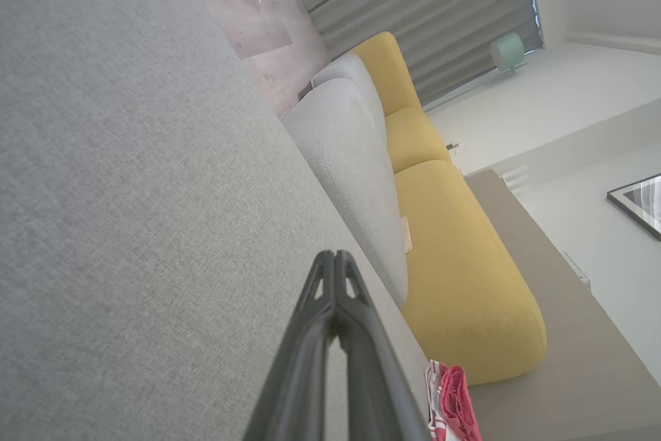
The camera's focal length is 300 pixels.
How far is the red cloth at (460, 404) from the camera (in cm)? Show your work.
Physical size ≈ 5.0 cm
Opposite edges: (442, 410), (471, 402)
Size in the image = √((471 - 442)² + (410 - 402)²) = 30 px
Depth = focal length × physical size / size in the image = 300 × 5.0 / 30 = 50.0 cm
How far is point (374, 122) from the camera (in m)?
1.555
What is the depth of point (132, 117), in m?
0.177
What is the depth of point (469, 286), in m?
0.904
